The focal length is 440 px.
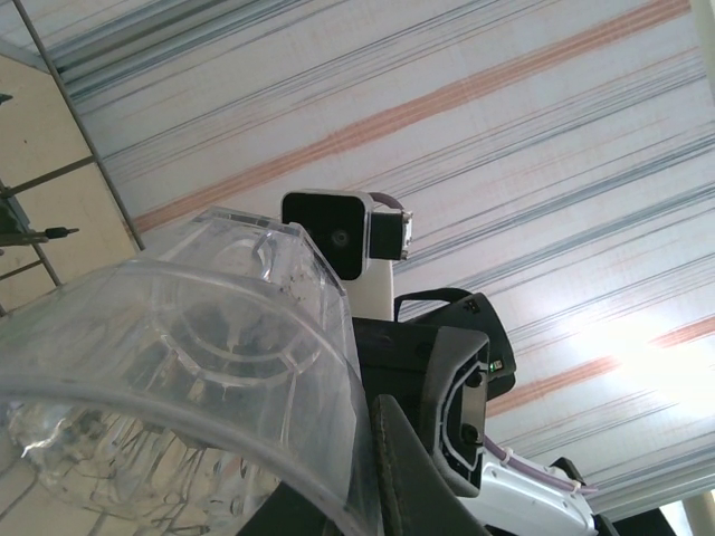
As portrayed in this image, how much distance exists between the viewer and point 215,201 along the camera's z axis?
0.712 metres

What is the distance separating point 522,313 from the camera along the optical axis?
29.62 inches

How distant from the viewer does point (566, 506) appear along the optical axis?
381mm

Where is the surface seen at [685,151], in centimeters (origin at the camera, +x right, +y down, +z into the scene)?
(55.0, -18.8, 71.3)

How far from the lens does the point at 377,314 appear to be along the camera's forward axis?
224mm

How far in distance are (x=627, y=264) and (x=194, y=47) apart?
795 mm

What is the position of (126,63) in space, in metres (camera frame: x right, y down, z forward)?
(-0.349, -0.312, 0.665)

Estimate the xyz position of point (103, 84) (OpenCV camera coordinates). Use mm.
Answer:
(-392, -284, 676)

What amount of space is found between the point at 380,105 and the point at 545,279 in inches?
15.88

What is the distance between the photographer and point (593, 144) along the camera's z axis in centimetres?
70.8

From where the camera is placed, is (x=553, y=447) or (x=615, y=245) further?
(x=553, y=447)

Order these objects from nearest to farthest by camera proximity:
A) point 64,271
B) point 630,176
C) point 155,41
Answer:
point 64,271
point 155,41
point 630,176

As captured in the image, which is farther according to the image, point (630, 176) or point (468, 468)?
point (630, 176)

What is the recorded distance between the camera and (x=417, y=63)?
2.240 ft

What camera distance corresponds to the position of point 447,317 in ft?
0.896

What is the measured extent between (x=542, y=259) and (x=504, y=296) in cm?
8.9

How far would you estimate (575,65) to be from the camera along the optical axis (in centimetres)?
68.8

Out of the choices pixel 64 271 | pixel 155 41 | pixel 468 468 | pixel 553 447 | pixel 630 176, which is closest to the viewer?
pixel 468 468

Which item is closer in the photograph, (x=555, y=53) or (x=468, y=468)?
(x=468, y=468)

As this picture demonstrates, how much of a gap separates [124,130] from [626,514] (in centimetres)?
112.8

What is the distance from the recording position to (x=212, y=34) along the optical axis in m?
0.666

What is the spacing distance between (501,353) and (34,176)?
1.766ft

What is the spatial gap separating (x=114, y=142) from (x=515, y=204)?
661 mm
